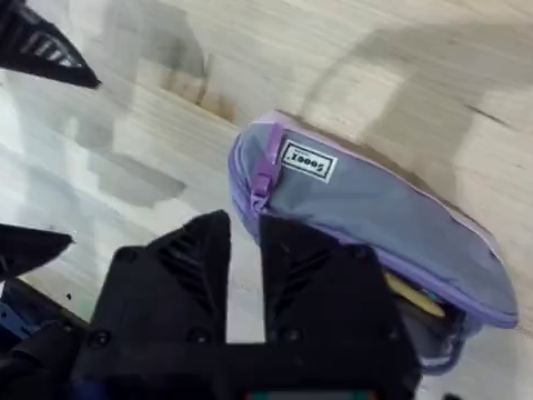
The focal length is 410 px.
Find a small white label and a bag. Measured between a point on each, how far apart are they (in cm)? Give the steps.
Small white label: pixel (301, 159), depth ≈ 29.0 cm
Bag: pixel (304, 181), depth ≈ 28.5 cm
Gap in the image plane ≈ 1.6 cm
Depth gap = 29.0 − 28.5 = 0.5 cm
Total distance = √(gap in the image plane² + depth gap²) = √(1.6² + 0.5²) = 1.7 cm
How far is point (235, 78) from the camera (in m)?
0.348
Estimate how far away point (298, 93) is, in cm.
33.4
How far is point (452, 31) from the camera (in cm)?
28.9
